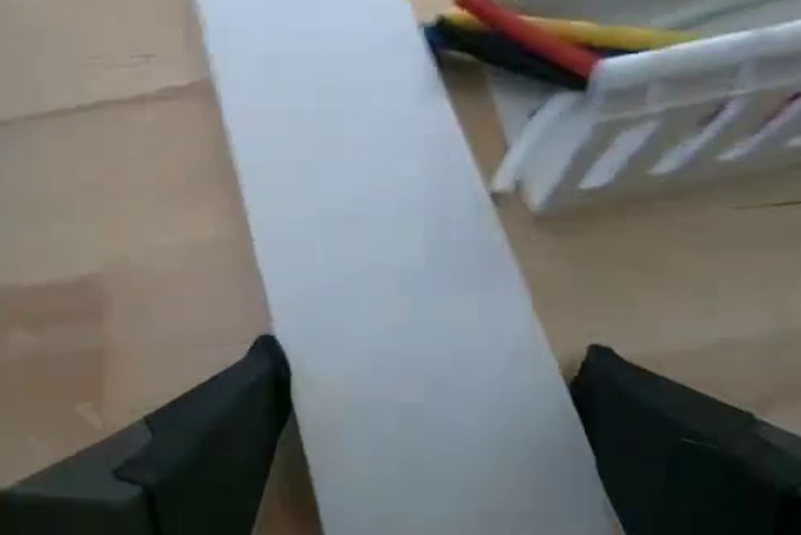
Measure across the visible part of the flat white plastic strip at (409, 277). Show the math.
Physical size ≈ 5.0 cm
Endpoints: (275, 332), (505, 239)
Size in pixels = √((505 − 275)² + (332 − 239)²) = 248 px
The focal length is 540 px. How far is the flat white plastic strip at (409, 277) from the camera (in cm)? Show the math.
Distance from the camera = focal length × physical size ÷ size in pixels = 540 × 5.0 ÷ 248 = 10.9 cm
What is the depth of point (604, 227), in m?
0.118
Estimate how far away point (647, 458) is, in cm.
8.0
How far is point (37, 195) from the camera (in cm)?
13.0
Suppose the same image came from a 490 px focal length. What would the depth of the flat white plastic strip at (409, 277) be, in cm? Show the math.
Distance from the camera = focal length × physical size ÷ size in pixels = 490 × 5.0 ÷ 248 = 9.9 cm
